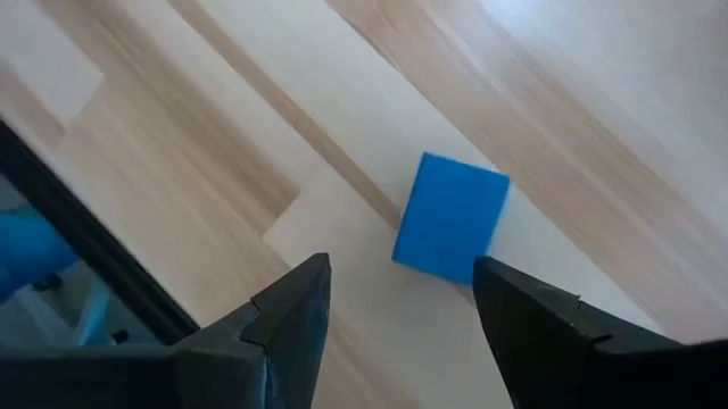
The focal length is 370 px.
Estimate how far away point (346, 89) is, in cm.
14.3
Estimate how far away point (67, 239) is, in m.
0.175
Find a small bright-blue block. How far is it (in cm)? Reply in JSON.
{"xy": [458, 191], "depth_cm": 12.2}
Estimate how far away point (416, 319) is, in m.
0.150
